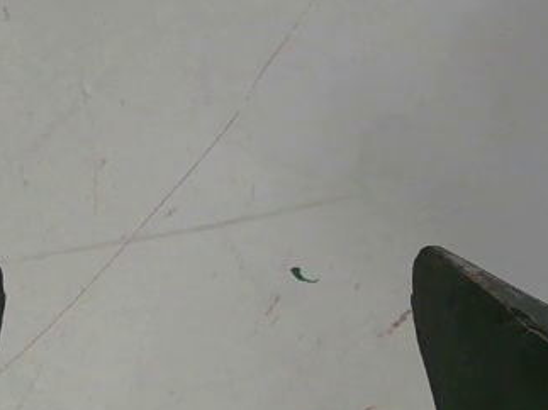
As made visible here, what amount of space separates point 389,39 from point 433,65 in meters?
0.023

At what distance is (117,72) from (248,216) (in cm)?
9.2

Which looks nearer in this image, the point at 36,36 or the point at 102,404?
the point at 102,404

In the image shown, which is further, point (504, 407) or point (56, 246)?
point (56, 246)

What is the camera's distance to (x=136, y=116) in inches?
13.18

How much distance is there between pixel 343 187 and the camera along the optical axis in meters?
0.333

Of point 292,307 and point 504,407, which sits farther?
point 292,307

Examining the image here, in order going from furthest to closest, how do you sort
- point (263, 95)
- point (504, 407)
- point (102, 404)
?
point (263, 95)
point (102, 404)
point (504, 407)

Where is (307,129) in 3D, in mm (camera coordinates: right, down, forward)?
(15, -35, 337)

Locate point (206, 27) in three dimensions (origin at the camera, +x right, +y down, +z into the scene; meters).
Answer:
(-0.033, -0.084, 0.343)

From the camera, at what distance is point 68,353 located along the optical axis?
31.7cm

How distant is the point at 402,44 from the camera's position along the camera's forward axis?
0.344 meters

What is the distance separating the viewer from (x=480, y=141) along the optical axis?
0.339m

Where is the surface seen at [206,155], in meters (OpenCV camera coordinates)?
(-0.032, -0.023, 0.333)

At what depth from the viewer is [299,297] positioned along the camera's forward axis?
0.325 meters

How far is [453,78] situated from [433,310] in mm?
225

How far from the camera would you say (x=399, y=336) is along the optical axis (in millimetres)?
324

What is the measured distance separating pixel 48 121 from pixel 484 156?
20.0cm

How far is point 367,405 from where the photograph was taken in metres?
0.319

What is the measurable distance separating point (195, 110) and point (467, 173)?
0.126 meters

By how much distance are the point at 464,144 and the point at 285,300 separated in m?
0.107

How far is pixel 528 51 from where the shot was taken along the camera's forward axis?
346mm

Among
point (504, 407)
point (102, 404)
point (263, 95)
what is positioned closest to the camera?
point (504, 407)
